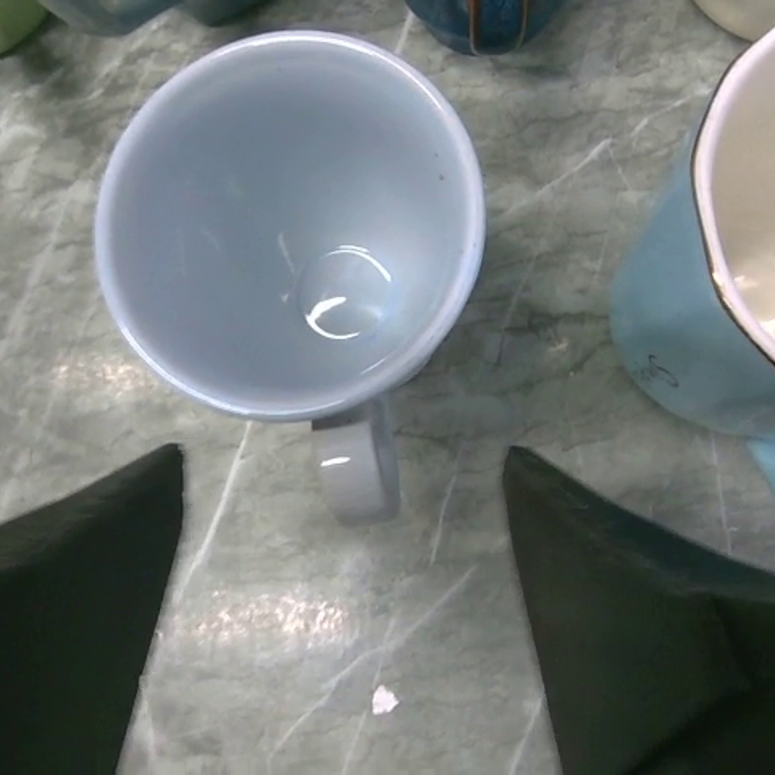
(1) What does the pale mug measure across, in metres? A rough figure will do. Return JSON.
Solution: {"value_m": 0.08}
